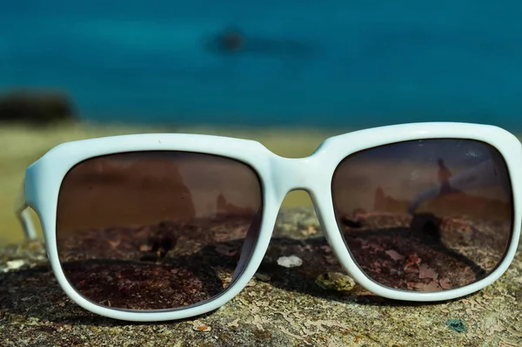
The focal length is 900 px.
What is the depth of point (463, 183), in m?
0.277
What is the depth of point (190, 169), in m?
0.255
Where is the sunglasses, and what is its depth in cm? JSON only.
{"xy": [237, 196], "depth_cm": 26.1}
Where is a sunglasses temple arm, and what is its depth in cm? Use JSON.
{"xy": [460, 183], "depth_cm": 27.6}
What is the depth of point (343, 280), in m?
0.268
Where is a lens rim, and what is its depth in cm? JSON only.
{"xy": [190, 306], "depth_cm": 25.1}
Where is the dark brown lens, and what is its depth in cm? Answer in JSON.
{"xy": [156, 227], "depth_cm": 27.7}
